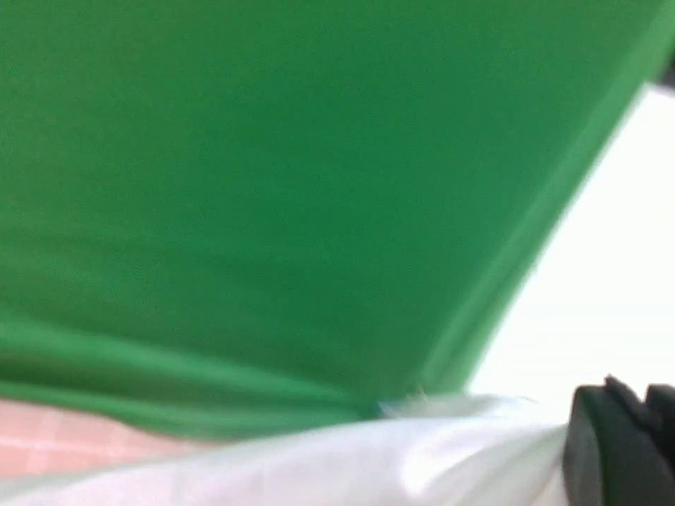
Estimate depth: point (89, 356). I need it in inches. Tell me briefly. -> Roughly 17.1 in from the viewpoint.
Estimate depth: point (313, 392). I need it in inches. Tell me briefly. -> Roughly 17.8 in from the viewpoint.
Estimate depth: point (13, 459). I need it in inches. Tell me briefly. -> Roughly 17.0 in from the viewpoint.
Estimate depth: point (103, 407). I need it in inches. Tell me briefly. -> Roughly 18.0 in from the viewpoint.
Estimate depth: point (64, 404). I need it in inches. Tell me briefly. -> Roughly 18.0 in from the viewpoint.
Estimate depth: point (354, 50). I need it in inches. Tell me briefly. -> Roughly 9.7 in from the viewpoint.
